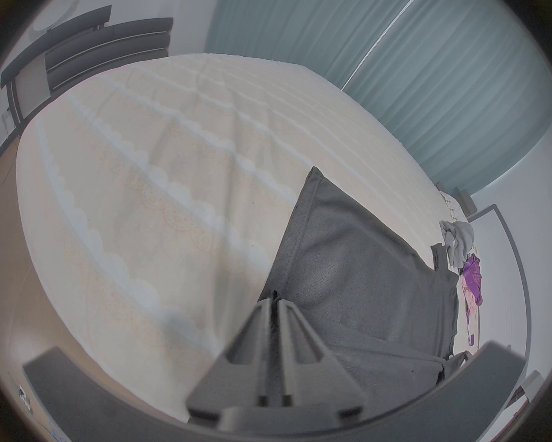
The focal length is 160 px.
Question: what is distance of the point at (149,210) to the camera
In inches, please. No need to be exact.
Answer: about 4 inches

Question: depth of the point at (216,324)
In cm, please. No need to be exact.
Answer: about 9 centimetres

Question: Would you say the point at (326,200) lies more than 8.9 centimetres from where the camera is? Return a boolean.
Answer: true

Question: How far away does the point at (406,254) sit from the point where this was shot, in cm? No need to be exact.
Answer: about 21 centimetres

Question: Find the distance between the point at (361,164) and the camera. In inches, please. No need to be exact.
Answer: about 12 inches

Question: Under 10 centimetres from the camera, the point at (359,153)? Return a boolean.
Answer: false

